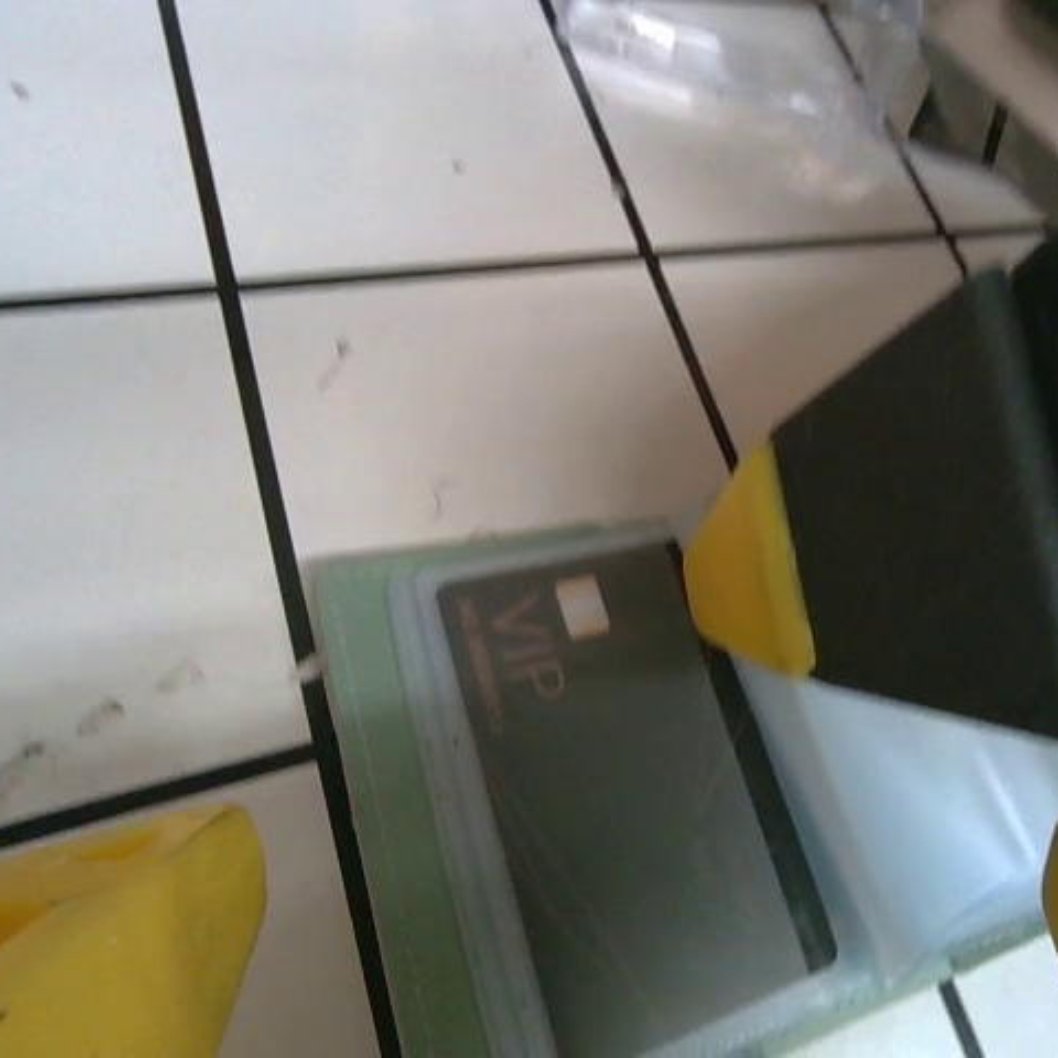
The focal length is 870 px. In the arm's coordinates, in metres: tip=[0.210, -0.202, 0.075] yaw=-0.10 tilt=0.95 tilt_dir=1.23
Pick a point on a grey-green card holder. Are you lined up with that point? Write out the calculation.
Grey-green card holder: at (364, 750)
Going straight down, the gripper lands at: (533, 889)
Gap right in the image ≈ -0.030 m
Gap up in the image ≈ 0.022 m
Image right, in the arm's axes = (cos(yaw), sin(yaw)) = (cos(-0.10), sin(-0.10)) = (0.995, -0.100)
Image up, in the arm's axes = (-sin(yaw), cos(yaw)) = (0.100, 0.995)
Move = gap right × image right + gap up × image up = -0.030 × (0.995, -0.100) + 0.022 × (0.100, 0.995) = (-0.028, 0.025) m
New position = tip + move = (0.210, -0.202) + (-0.028, 0.025) = (0.182, -0.177) m
Distance to move = √((-0.028)² + 0.025²) = 0.038 m
Lined up (within 0.02 m)? 0.038 ≥ 0.02, so no
